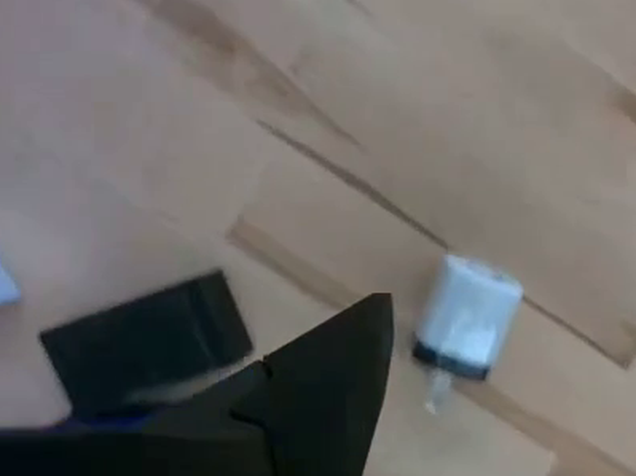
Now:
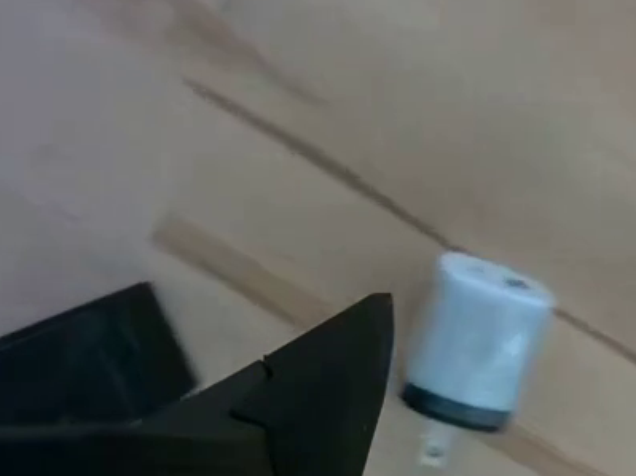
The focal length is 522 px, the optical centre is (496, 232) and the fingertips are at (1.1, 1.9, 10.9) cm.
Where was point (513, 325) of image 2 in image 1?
[494, 306]
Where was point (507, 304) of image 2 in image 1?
[492, 290]
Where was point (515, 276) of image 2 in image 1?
[493, 271]
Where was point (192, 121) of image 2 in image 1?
[261, 151]
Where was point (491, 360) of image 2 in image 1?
[478, 330]
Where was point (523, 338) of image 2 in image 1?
[501, 316]
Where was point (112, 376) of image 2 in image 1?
[196, 337]
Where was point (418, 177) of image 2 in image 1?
[427, 197]
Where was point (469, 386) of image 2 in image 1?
[462, 348]
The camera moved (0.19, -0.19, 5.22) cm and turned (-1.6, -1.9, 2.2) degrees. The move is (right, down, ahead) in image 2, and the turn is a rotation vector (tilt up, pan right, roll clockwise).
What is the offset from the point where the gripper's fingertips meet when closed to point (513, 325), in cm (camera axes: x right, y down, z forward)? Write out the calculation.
In image 1: (494, 306)
Lens distortion: small
With the camera's turn undone = (494, 306) rotated by (1.6, 1.9, -2.2) degrees = (514, 291)
Parallax in y = 291 - 325 = -34 px
Pixels from centre = 291 - 232 = 59 px
Depth = (focal length * move down - pixels from centre * move ahead) / parallax = (522 * (-0.19) - 59 * 5.22) / (-34) = (-99.18 - 307.98) / (-34) = -407.16 / (-34) = 12.0 cm
Right of the camera = (x - centre x) * depth / focal length = (513 - 496) * 12.0 / 522 = 0.4 cm
Down from the camera = (y - centre y) * depth / focal length = (325 - 232) * 12.0 / 522 = 2.1 cm
From the fingertips = (right, down, depth) - fingertips = (0.4, 2.1, 12.0) - (1.1, 1.9, 10.9) = (-0.7, 0.2, 1.1) cm
Between the fingers? maybe
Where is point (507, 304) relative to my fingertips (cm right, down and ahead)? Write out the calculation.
In image 1: (492, 290)
Lens distortion: small
With the camera's turn undone = (492, 290) rotated by (1.6, 1.9, -2.2) degrees = (511, 275)
Parallax in y = 275 - 304 = -29 px
Pixels from centre = 275 - 232 = 43 px
Depth = (focal length * move down - pixels from centre * move ahead) / parallax = (522 * (-0.19) - 43 * 5.22) / (-29) = (-99.18 - 224.46) / (-29) = -323.64 / (-29) = 11.2 cm
Right of the camera = (x - centre x) * depth / focal length = (507 - 496) * 11.2 / 522 = 0.2 cm
Down from the camera = (y - centre y) * depth / focal length = (304 - 232) * 11.2 / 522 = 1.5 cm
From the fingertips = (right, down, depth) - fingertips = (0.2, 1.5, 11.2) - (1.1, 1.9, 10.9) = (-0.9, -0.4, 0.3) cm
Between the fingers? yes
